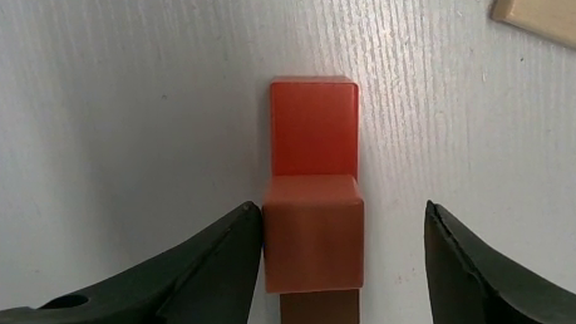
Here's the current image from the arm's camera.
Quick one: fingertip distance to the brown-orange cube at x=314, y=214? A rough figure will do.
1 centimeter away.
